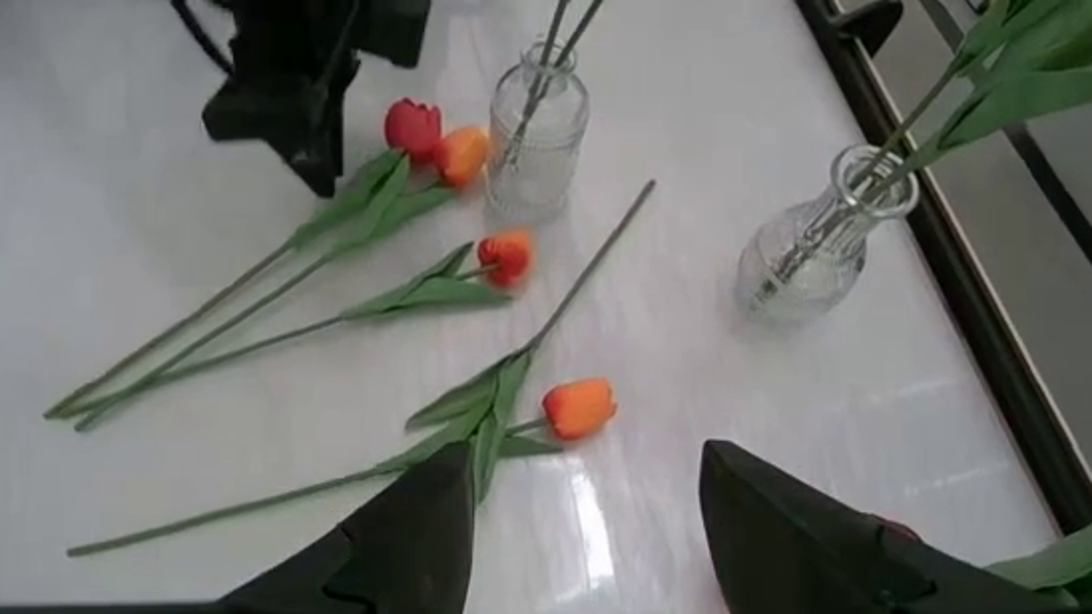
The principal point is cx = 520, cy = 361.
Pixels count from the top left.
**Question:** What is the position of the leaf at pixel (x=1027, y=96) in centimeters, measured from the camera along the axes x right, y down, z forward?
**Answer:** (18.8, -10.0, 24.1)

